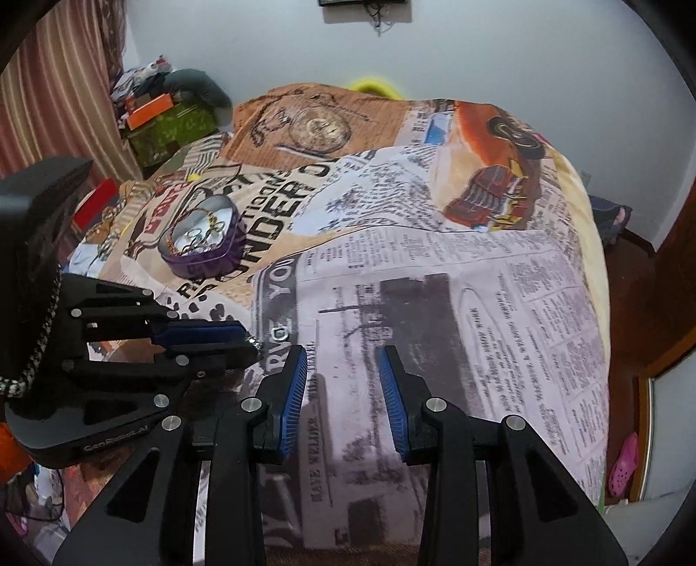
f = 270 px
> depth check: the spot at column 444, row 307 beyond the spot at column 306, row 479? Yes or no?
yes
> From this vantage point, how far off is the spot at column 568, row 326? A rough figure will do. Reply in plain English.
Looks like 0.17 m.
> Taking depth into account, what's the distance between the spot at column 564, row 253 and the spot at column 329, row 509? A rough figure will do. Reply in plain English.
Around 0.32 m.
